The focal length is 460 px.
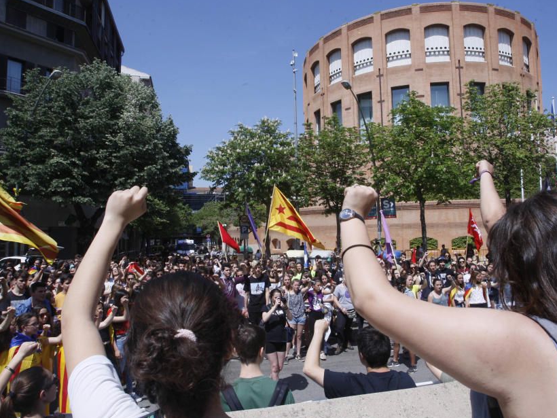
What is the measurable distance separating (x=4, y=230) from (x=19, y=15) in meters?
30.9

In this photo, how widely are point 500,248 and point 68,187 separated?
24.9m

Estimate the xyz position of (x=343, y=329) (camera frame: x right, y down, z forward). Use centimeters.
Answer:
(147, 274, 1043)

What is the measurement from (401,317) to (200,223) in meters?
75.8

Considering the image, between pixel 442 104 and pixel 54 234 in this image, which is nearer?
pixel 54 234

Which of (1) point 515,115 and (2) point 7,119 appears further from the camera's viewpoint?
(2) point 7,119

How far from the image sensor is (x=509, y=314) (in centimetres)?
109

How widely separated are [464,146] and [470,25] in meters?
17.8

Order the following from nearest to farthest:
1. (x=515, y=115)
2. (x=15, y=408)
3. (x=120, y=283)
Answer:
(x=15, y=408) < (x=120, y=283) < (x=515, y=115)

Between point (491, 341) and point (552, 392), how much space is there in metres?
0.19

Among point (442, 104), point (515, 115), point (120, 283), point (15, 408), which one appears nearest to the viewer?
point (15, 408)

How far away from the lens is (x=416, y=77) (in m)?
39.1

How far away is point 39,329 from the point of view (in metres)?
5.58

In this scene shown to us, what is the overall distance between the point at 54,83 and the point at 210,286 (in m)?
27.2

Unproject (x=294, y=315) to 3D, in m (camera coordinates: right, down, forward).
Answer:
(0.34, 2.21, 9.57)

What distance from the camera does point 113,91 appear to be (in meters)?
25.8

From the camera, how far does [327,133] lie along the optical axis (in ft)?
97.9

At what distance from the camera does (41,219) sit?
29.4 meters

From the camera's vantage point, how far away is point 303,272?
1274cm

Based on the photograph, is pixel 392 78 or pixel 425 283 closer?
pixel 425 283

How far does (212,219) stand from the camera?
2804 inches

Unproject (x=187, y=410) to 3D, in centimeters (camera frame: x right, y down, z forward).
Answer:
(-25, 56, 130)

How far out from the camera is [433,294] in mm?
9611
